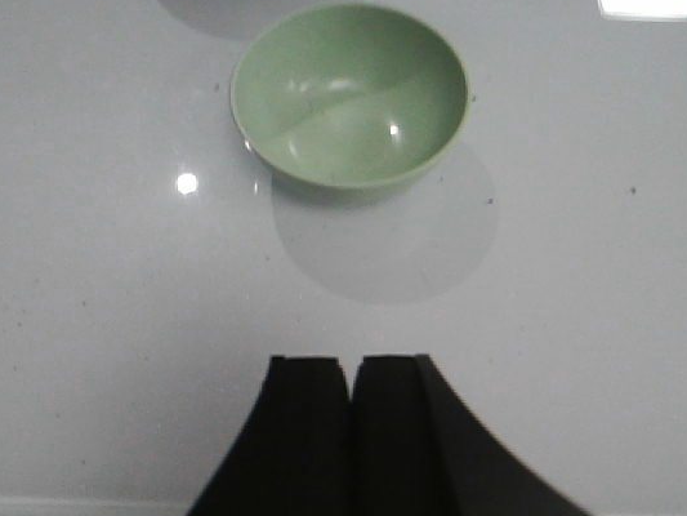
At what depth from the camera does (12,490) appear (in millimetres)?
320

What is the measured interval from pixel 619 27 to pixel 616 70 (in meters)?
0.041

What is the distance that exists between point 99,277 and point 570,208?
283 millimetres

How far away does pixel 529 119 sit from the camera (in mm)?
419

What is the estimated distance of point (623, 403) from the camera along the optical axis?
34.0 centimetres

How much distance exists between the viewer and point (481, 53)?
1.455 ft

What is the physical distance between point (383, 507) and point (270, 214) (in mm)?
316

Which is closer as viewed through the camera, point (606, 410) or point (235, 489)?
point (235, 489)

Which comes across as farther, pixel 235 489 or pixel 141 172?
pixel 141 172

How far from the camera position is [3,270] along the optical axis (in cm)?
36.7

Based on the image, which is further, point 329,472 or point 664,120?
point 664,120

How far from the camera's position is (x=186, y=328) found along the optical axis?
1.168 ft

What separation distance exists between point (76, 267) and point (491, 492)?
0.338 metres

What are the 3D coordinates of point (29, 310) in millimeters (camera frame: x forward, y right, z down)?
(358, -176, 29)

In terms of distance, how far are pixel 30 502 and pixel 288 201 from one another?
0.683 ft

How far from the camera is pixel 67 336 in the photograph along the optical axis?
1.157ft

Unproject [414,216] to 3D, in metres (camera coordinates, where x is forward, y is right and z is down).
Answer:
(0.387, 0.043, -0.026)

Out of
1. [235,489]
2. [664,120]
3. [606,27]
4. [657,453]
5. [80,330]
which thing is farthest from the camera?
[606,27]

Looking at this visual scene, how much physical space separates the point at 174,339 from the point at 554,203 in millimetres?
240

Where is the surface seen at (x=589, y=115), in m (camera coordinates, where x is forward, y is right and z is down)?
(0.420, 0.163, -0.094)

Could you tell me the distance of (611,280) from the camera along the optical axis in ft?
1.212

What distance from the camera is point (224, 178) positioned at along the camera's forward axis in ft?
1.303

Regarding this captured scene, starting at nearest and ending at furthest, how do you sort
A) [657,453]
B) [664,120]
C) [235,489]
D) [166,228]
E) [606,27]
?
[235,489]
[657,453]
[166,228]
[664,120]
[606,27]
